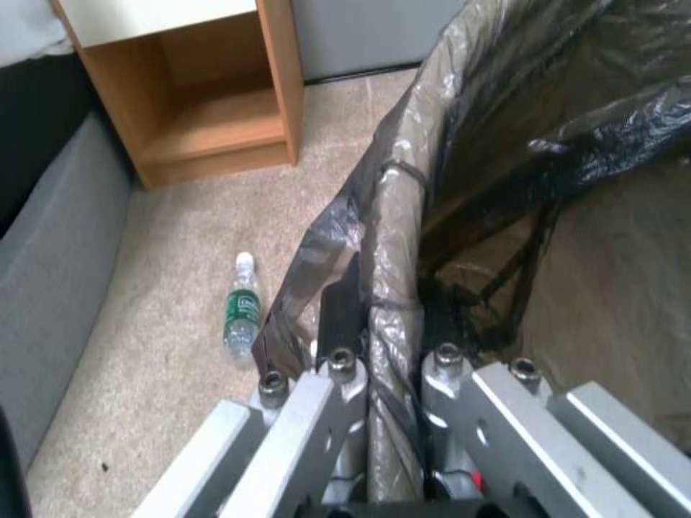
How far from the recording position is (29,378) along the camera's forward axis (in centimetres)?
53.6

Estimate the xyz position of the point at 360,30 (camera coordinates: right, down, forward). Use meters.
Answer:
(0.040, -0.495, 1.021)

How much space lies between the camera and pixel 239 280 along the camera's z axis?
64.6 centimetres

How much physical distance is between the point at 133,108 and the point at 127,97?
0.077 ft

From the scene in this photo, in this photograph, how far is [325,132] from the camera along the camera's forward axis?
0.942 m

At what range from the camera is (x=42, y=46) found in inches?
24.79

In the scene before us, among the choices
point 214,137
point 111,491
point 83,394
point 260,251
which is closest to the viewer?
point 111,491

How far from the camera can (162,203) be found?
0.848 metres

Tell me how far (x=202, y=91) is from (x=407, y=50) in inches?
23.89

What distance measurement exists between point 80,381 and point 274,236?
38.6 centimetres

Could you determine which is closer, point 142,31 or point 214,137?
point 142,31

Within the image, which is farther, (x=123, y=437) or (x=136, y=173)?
(x=136, y=173)

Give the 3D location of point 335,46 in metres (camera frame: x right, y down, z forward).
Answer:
(-0.033, -0.473, 1.047)

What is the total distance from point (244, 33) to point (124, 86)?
1.137ft

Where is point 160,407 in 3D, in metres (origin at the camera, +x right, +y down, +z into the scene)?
(-0.291, 0.172, 0.552)

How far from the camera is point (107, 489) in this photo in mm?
491

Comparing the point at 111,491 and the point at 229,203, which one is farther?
the point at 229,203

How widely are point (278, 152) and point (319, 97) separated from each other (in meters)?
0.252

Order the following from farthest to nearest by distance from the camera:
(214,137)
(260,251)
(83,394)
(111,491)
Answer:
(214,137) → (260,251) → (83,394) → (111,491)

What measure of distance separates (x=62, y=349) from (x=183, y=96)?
63.0 cm

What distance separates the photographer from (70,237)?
25.16 inches

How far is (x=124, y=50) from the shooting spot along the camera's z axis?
2.712ft

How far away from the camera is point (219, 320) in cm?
63.9
